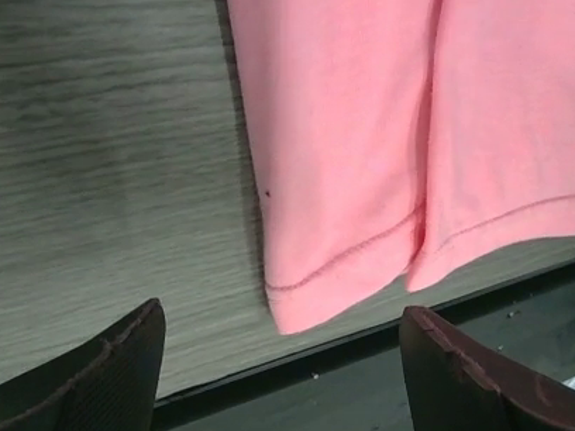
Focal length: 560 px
<question>Is pixel (393, 257) less than 500 mm from the camera? Yes or no?</question>
<answer>Yes</answer>
<question>Does pixel (382, 100) fall at a range of less than 100 mm from the camera? Yes or no?</question>
<answer>No</answer>
<question>Depth of pixel (367, 168) from the viewer?</question>
<answer>~183 mm</answer>
<question>How far from the camera would you say pixel (505, 428) is?</question>
<answer>~77 mm</answer>
